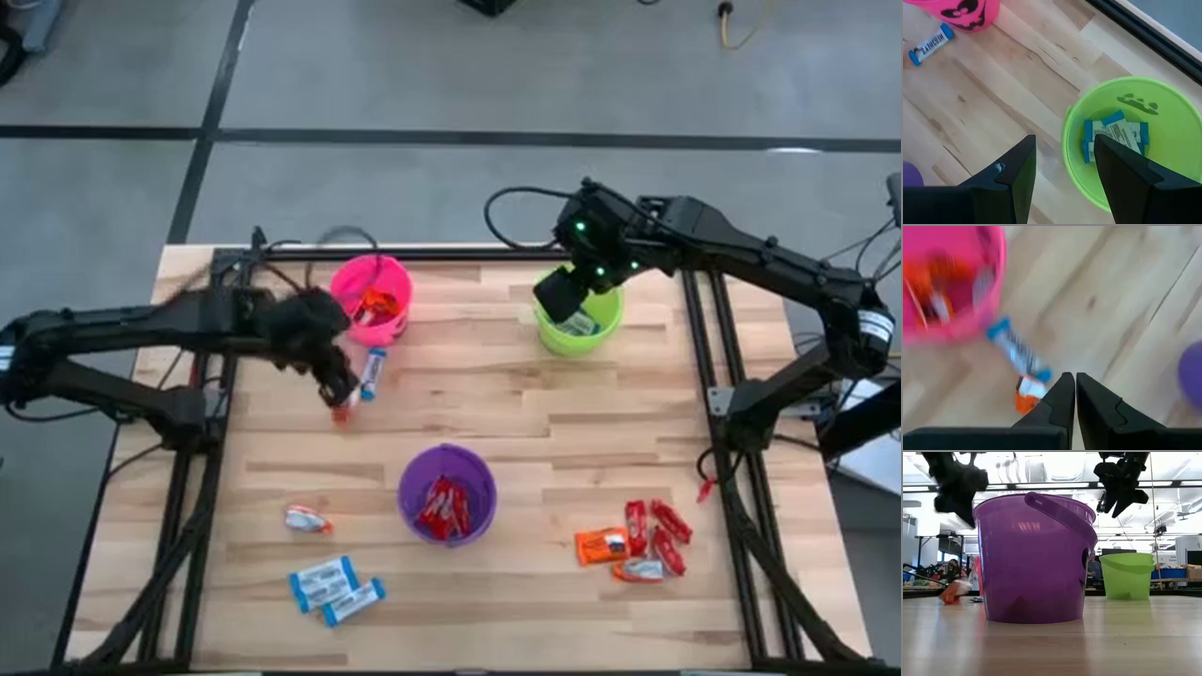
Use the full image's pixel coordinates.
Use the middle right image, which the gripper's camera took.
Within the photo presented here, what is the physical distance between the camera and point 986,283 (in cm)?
25.2

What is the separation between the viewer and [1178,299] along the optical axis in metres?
0.324

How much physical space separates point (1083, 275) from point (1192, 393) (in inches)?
8.38

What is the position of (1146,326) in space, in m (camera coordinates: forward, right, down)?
(0.309, 0.133, -0.016)

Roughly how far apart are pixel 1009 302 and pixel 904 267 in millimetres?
119

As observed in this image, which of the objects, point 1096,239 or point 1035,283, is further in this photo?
point 1096,239

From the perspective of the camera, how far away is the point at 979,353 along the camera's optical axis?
10.77 inches

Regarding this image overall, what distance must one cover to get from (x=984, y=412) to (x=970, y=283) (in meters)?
0.162

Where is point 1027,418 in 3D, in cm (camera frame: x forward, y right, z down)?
(6.2, -0.7, 2.3)

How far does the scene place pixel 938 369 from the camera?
0.264 m

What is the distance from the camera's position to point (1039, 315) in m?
0.293

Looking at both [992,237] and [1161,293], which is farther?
[1161,293]

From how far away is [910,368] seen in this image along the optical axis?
0.261 meters

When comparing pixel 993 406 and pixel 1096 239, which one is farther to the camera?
pixel 1096 239

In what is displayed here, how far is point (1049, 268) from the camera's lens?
0.308m

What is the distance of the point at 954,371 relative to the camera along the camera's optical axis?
10.47 inches

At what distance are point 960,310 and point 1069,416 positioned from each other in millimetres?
249
